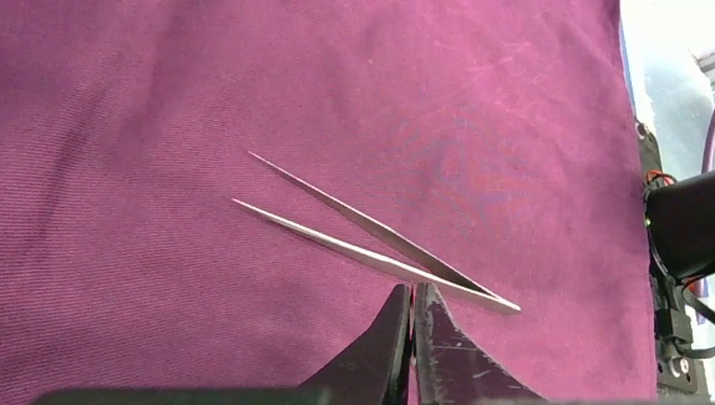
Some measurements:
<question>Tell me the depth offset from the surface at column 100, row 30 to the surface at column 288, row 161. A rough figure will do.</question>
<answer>3 cm</answer>
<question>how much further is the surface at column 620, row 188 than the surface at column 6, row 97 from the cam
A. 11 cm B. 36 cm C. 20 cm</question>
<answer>C. 20 cm</answer>
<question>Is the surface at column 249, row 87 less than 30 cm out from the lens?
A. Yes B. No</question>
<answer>A. Yes</answer>
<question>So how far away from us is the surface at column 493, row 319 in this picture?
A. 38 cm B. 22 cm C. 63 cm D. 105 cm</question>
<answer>B. 22 cm</answer>
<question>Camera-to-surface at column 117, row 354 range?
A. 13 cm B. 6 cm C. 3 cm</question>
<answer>A. 13 cm</answer>
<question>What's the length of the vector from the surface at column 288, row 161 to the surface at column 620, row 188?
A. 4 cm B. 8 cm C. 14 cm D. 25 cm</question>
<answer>D. 25 cm</answer>
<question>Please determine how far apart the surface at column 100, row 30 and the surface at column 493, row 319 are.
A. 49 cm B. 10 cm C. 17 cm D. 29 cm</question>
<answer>C. 17 cm</answer>
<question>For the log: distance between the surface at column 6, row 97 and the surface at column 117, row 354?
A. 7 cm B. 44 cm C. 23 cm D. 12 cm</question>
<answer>A. 7 cm</answer>
